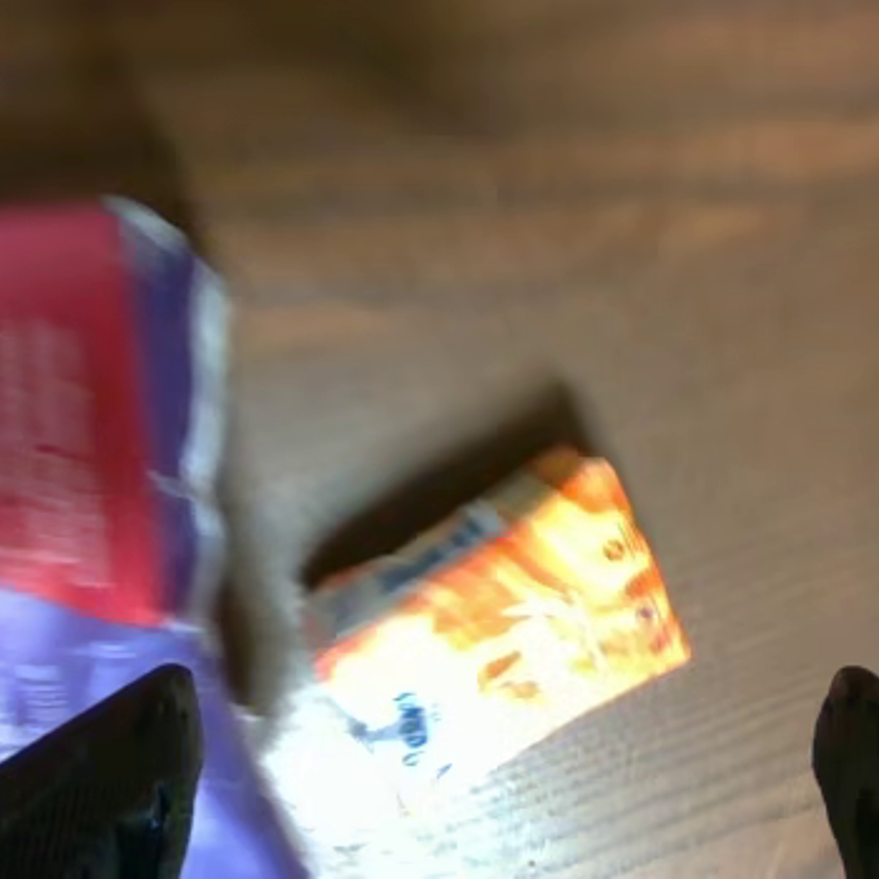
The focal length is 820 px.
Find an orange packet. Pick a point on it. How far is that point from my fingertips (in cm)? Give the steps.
Where the fingertips would meet: at (495, 717), depth ≈ 9.5 cm
Orange packet: at (493, 629), depth ≈ 16.5 cm
Forward = object depth - fingertip depth = 16.5 - 9.5 = 7.0 cm
Right of the fingertips ≈ -0.1 cm
Down from the fingertips ≈ 0.7 cm
Total distance = sqrt(forward^2 + right^2 + down^2) = sqrt(7.0^2 + (-0.1)^2 + 0.7^2) = 7.0 cm
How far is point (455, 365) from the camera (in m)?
0.185
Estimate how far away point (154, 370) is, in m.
0.123
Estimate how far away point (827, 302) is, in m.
0.209
